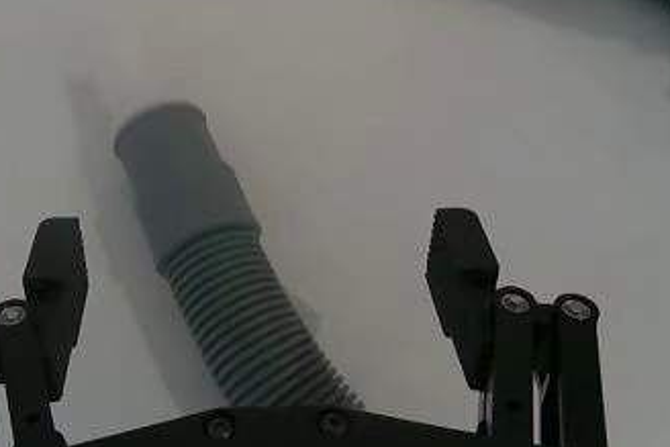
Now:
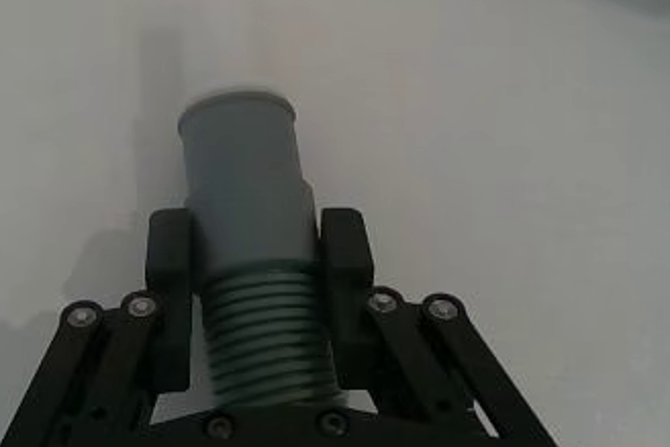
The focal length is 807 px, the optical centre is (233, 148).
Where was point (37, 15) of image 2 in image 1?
[94, 45]
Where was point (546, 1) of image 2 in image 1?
[506, 27]
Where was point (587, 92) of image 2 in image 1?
[541, 99]
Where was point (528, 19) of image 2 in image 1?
[491, 42]
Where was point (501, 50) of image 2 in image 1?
[469, 66]
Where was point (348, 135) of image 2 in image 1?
[344, 134]
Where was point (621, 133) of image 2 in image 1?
[571, 131]
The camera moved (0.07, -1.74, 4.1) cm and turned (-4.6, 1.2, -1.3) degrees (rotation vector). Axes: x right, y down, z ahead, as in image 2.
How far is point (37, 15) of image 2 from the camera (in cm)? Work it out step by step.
Same point in image 1: (94, 45)
Lens distortion: small
Without the rotation = (94, 45) rotated by (4.6, -1.2, 1.3) degrees = (78, -26)
Shift in x = 78 - 37 = 41 px
Pixels from centre = 78 - 233 = -155 px
Depth = (focal length * move right - pixels from centre * move ahead) / shift = (807 * 0.07 - (-155) * 4.1) / 41 = (56.49 - (-635.5)) / 41 = 691.99 / 41 = 16.9 cm
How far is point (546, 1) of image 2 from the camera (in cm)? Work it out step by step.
Same point in image 1: (506, 27)
Lens distortion: small
Without the rotation = (506, 27) rotated by (4.6, -1.2, 1.3) degrees = (495, -33)
Shift in x = 495 - 546 = -51 px
Pixels from centre = 495 - 233 = 262 px
Depth = (focal length * move right - pixels from centre * move ahead) / shift = (807 * 0.07 - 262 * 4.1) / (-51) = (56.49 - 1074.2) / (-51) = -1017.71 / (-51) = 20.0 cm
